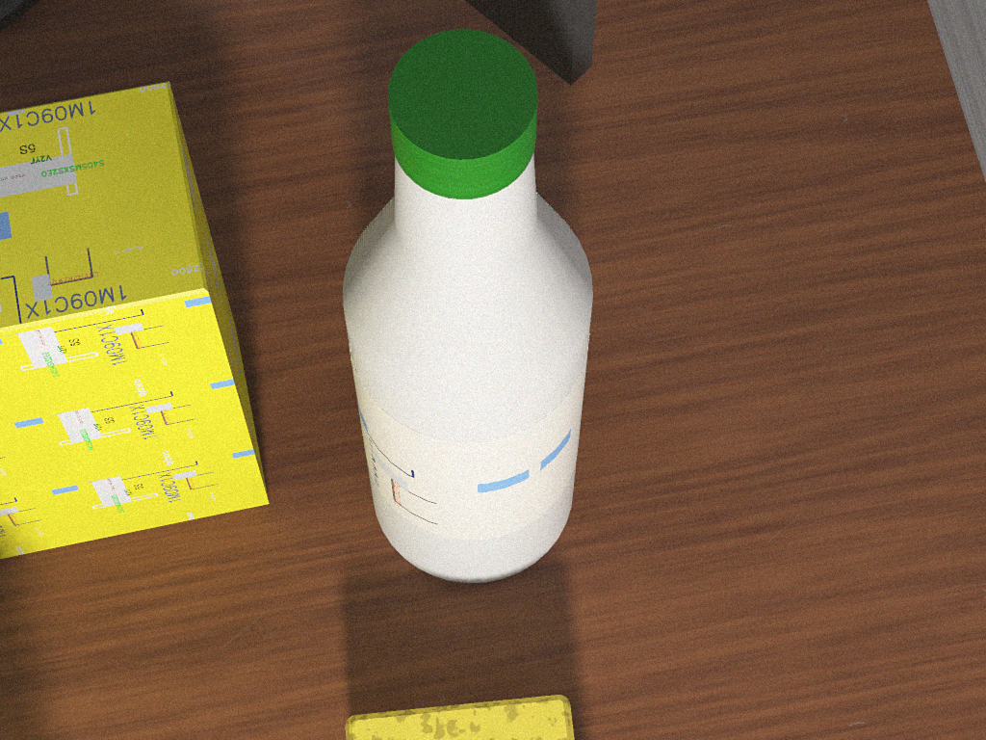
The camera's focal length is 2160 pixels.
**Question:** Now find how far the spot at pixel column 458, row 405 is from the bottle at column 468, row 321. No need to be exact.
**Answer:** ~3 cm

**Question:** What is the Euclidean distance between the spot at pixel column 556, row 524 and the spot at pixel column 409, row 295? No need to be exact.
**Answer:** ~16 cm

**Question:** Tell me how far into the scene the bottle at column 468, row 321 sits, measured from the camera. No need to be exact.
**Answer:** ~48 cm

